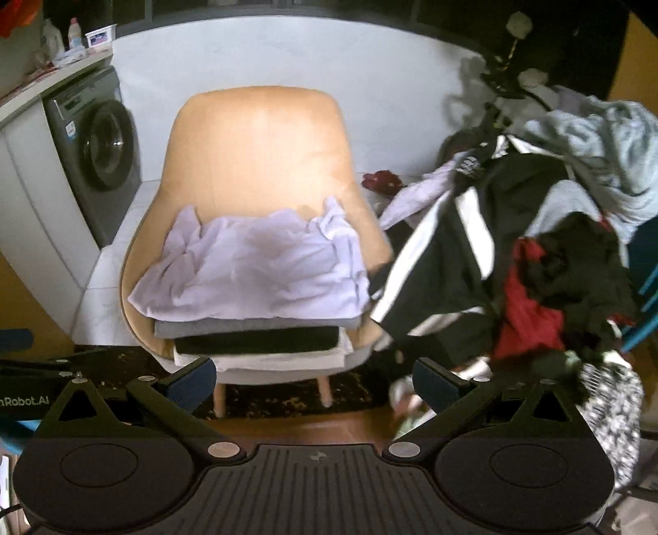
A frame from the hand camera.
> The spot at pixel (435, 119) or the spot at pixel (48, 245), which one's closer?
The spot at pixel (48, 245), it seems.
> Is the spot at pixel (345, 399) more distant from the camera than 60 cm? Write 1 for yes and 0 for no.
1
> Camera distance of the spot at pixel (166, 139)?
Approximately 157 cm.
